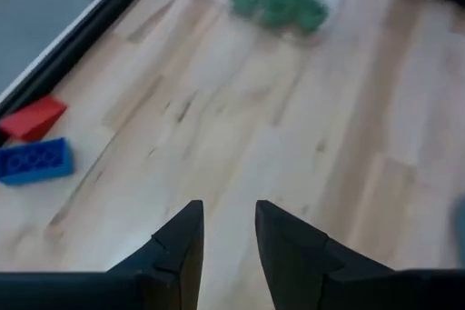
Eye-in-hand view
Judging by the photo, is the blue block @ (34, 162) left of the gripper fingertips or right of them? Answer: Left.
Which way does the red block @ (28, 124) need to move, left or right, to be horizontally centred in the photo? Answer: Right.
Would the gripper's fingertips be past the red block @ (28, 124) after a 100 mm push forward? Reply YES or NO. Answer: NO.
